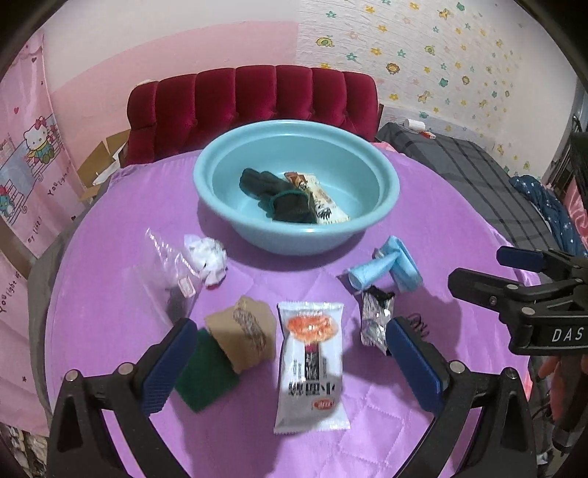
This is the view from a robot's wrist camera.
**Question:** When you look at this picture and think about how far things are from the camera, which would you say is nearer, the point at (236, 405) or the point at (172, 157)?
**Answer:** point at (236, 405)

**Question:** camera to the point at (336, 213) distance pls
(in m) Number only.
**Answer:** 0.308

**Question:** Distance from camera to the point at (401, 404): does it exceed 0.07 m? Yes or no?
**Answer:** Yes

**Question:** how far away is the point at (311, 248) from the point at (353, 224)
(in m) Number only.
**Answer:** 0.063

**Question:** So how far away from us is the point at (311, 248) in this picture? (in m) Number only.
**Answer:** 0.251

**Question:** what is distance of the point at (353, 224) to the camera
(in m) Number only.
**Answer:** 0.202

